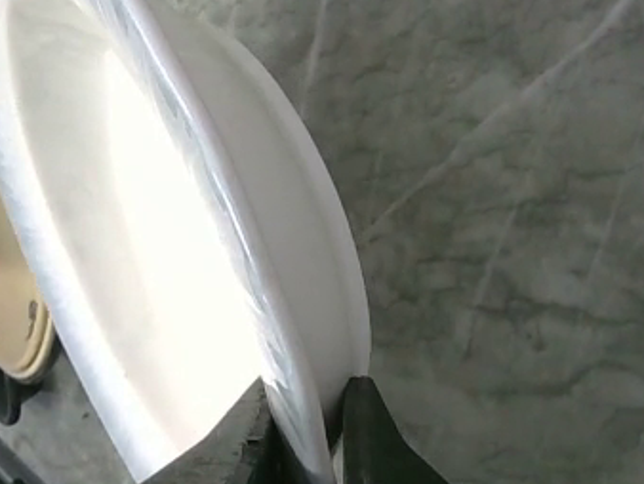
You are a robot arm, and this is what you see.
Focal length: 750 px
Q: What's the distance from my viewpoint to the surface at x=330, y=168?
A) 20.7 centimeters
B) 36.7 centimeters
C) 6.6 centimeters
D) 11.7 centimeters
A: A)
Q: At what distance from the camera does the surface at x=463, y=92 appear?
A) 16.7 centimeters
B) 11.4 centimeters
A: A)
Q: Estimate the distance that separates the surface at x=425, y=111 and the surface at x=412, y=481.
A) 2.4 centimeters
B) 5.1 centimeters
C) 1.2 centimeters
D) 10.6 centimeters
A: D)
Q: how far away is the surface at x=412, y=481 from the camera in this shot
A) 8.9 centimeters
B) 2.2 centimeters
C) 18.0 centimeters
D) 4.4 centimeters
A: A)
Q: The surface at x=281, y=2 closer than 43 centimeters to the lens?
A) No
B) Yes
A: B)
